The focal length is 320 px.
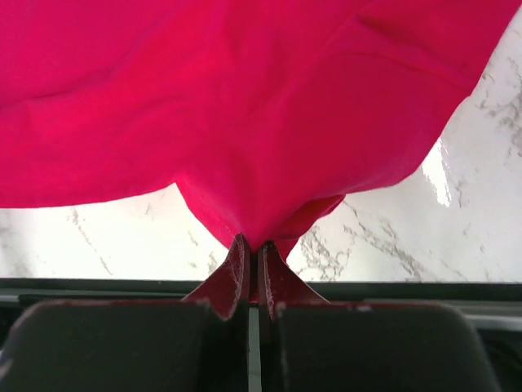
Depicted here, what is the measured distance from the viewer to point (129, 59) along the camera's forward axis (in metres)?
0.27

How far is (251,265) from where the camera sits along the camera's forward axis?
10.8cm

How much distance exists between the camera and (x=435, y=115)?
8.03 inches

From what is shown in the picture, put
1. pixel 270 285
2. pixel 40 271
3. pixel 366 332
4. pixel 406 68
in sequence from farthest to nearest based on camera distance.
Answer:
pixel 40 271 > pixel 406 68 > pixel 270 285 > pixel 366 332

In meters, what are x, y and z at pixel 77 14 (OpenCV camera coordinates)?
(-0.163, -0.163, 0.281)

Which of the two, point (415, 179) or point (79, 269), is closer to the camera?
point (415, 179)

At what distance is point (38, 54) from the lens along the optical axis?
308mm

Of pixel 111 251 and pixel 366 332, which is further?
pixel 111 251

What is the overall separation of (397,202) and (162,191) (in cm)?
20.8

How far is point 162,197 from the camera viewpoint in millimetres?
309

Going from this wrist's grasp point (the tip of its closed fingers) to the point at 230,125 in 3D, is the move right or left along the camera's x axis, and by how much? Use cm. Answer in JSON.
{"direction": "left", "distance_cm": 2.1}

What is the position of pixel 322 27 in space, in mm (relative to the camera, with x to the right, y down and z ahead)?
(41, -113, 211)

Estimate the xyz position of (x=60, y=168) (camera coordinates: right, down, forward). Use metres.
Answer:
(-0.196, -0.028, 0.312)

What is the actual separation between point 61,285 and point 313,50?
0.42m

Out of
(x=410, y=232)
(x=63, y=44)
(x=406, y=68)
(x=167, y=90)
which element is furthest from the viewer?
(x=63, y=44)

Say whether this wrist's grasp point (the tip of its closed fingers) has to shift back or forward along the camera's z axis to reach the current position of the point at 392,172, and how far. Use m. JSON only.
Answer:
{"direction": "forward", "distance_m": 0.070}

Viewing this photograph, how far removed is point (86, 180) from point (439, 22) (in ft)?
1.02

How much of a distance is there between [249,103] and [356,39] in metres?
0.09

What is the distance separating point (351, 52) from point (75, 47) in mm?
246

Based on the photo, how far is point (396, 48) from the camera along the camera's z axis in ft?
0.66

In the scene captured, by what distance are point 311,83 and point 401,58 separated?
5.8 centimetres

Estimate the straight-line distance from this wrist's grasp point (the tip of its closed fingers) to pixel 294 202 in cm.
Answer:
3.5

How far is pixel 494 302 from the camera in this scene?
22.3 cm

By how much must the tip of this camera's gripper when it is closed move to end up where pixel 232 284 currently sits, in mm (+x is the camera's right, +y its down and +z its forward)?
(-6, 3, -61)

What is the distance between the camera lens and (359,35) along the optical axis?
0.667ft

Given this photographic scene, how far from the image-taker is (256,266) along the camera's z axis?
0.11 metres
